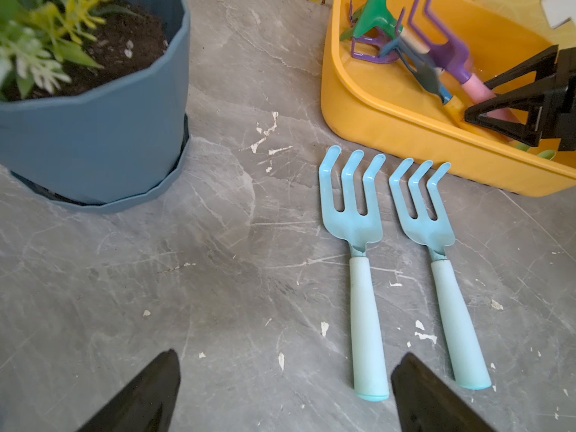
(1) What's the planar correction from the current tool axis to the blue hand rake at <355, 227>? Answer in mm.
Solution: 72 mm right and 31 mm down
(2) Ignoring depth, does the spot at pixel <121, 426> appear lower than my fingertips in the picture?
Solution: yes
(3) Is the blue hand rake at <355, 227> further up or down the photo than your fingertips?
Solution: up
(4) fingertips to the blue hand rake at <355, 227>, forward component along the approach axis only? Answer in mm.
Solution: 160 mm
